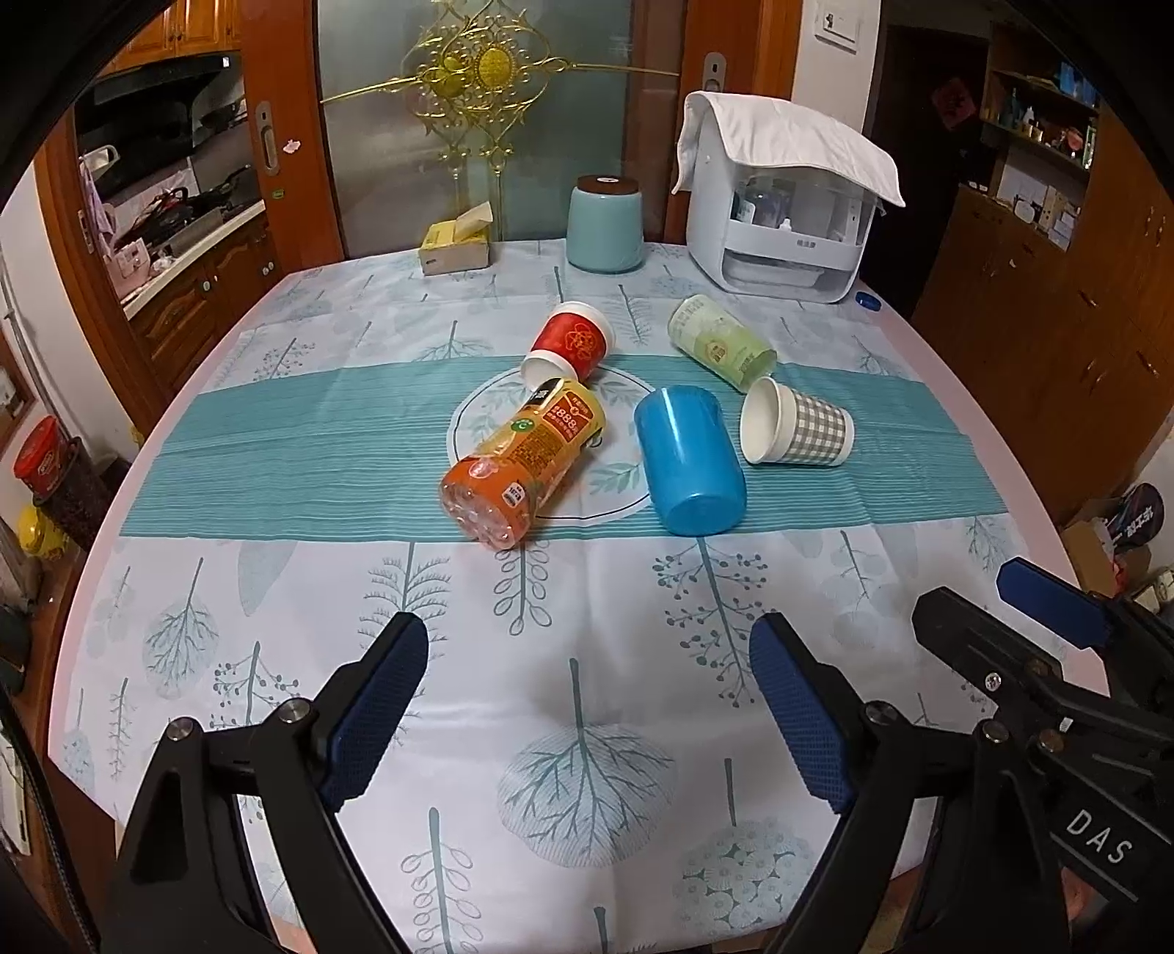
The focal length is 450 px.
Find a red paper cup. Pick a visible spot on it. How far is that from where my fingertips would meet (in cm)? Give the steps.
Where the fingertips would meet: at (583, 616), depth ≈ 13.1 cm
Red paper cup: at (569, 343), depth ≈ 37.3 cm
Ahead = object depth − fingertip depth = 37.3 − 13.1 = 24.2 cm
Right of the fingertips ≈ -1.3 cm
Down from the fingertips ≈ -16.8 cm
Total distance = √(ahead² + right² + down²) = √(24.2² + (-1.3)² + (-16.8)²) = 29.5 cm
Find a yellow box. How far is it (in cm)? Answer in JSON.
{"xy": [456, 241], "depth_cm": 56.3}
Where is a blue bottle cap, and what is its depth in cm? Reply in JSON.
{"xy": [869, 301], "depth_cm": 61.4}
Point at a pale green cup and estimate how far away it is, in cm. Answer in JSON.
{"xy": [723, 340], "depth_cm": 40.2}
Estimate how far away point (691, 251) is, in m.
0.618
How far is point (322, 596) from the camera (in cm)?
27.5
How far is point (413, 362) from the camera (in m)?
0.444
